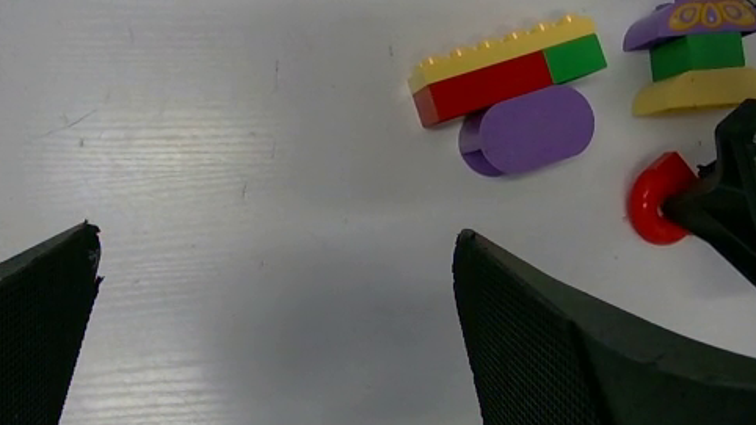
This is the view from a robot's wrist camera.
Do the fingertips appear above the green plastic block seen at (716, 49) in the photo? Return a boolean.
False
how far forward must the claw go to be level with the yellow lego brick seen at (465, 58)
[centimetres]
16.2 centimetres
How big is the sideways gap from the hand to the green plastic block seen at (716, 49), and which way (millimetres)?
227 millimetres right
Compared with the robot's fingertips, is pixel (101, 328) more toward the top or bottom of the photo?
Bottom
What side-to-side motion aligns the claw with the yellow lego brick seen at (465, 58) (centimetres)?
9.0 centimetres right
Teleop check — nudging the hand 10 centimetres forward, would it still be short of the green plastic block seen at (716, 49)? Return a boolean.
True
